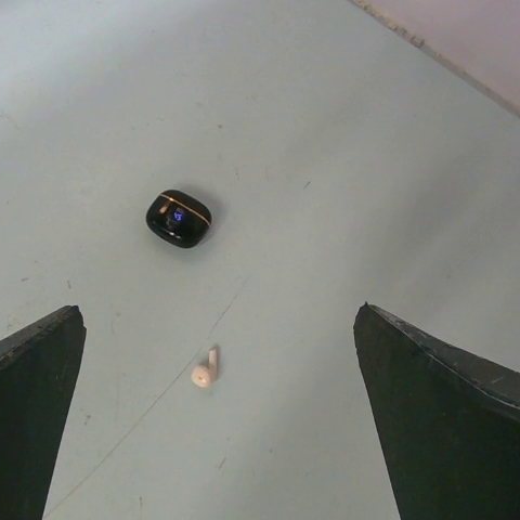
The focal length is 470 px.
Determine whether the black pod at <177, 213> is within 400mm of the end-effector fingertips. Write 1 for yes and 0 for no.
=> 1
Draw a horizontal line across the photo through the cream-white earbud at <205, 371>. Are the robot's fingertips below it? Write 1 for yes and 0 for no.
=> 0
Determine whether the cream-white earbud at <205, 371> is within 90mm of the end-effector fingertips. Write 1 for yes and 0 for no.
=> 0
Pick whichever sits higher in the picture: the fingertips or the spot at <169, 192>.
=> the spot at <169, 192>
